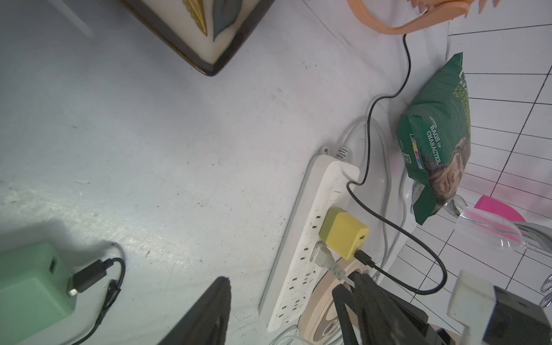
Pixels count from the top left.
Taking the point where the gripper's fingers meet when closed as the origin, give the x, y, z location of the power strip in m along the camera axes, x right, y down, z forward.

(0.017, 0.085, 0.168)

